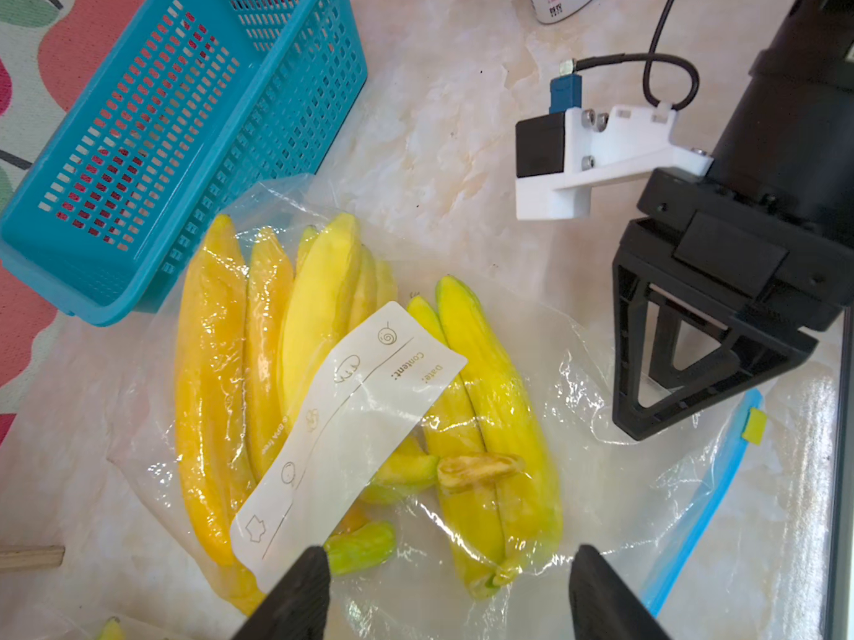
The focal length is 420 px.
How much reach is still needed along the approach axis to get level with the yellow banana at <210, 338>? Tell me briefly.
About 5.3 in along the axis.
Figure out whether the yellow banana at <210, 338> lies left or right of the hand. Tell me briefly.
The answer is left.
